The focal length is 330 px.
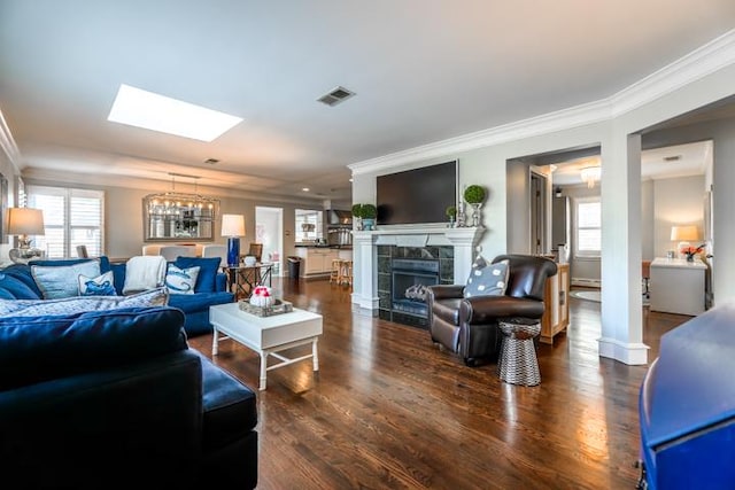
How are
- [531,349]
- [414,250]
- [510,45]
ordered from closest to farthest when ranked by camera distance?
[510,45] → [531,349] → [414,250]

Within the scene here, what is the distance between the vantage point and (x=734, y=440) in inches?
20.1

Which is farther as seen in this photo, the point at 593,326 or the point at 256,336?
the point at 593,326

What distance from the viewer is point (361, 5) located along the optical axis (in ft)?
5.87

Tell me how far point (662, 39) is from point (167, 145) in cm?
522

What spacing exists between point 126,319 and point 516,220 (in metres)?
3.99

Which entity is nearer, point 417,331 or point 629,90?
point 629,90

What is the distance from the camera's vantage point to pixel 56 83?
8.76 feet

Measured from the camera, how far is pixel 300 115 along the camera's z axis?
3383mm

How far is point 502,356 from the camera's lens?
2.68 meters

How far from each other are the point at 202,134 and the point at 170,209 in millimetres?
4405

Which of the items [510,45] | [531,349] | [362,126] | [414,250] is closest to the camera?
[510,45]

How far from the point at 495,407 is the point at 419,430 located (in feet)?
1.98

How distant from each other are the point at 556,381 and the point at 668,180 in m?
6.50

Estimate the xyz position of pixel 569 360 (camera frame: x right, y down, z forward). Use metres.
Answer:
(1.87, 1.08, 3.07)

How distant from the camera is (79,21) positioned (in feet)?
6.29

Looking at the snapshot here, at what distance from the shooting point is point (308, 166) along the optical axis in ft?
19.1

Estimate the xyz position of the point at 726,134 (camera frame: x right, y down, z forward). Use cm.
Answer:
(365, -112, 336)

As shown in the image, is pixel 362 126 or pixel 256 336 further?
pixel 362 126

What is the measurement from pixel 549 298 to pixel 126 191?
8255mm

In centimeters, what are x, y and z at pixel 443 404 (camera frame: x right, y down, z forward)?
(52, 109, 224)

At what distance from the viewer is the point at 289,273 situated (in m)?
9.51

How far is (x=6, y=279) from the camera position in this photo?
8.05 feet
